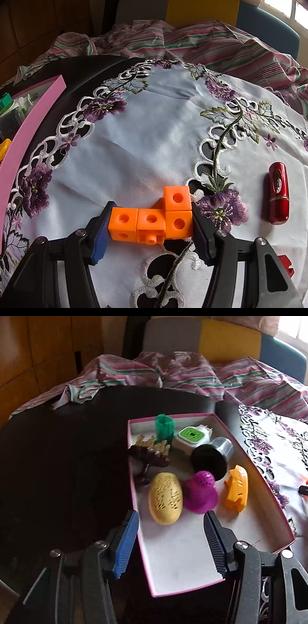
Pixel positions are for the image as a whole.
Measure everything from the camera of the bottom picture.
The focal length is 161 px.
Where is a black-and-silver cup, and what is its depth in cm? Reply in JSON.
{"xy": [211, 457], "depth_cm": 22.2}
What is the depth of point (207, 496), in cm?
20.5
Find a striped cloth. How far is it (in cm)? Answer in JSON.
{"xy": [198, 375], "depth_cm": 60.1}
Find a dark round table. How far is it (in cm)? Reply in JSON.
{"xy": [54, 458], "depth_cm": 27.2}
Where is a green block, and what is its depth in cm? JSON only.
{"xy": [164, 426], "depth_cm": 24.8}
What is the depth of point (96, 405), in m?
0.42
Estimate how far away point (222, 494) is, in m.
0.23
